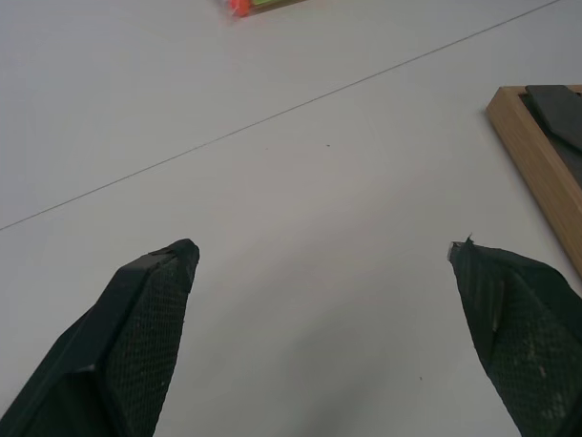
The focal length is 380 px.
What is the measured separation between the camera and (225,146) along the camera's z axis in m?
0.251

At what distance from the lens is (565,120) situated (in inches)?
9.39

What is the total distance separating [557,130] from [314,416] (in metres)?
0.227

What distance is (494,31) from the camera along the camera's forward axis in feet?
1.103

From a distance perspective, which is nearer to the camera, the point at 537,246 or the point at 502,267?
the point at 502,267

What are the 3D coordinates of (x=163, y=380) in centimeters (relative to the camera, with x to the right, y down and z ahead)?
(-2.6, 3.4, 7.7)

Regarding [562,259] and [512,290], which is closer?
[512,290]

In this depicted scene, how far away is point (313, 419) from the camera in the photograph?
0.130 meters

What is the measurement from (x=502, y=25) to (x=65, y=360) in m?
0.419

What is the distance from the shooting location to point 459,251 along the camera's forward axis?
0.311ft

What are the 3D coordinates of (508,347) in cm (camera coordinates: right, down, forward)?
(4.3, 2.6, 7.4)

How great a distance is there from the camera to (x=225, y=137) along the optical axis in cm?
25.6

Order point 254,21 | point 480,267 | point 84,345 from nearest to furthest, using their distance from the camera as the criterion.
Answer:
1. point 84,345
2. point 480,267
3. point 254,21

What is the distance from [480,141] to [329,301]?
0.571ft

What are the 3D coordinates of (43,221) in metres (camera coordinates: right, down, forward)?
(-0.139, 0.002, 0.210)

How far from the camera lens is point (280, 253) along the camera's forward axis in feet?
0.649

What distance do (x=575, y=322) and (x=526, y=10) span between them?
0.412 metres

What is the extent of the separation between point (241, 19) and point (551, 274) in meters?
0.343

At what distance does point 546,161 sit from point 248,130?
0.619 feet

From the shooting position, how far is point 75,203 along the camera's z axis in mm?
218

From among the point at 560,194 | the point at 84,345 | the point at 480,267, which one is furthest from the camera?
the point at 560,194

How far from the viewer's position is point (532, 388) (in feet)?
0.218

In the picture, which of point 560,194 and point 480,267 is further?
point 560,194
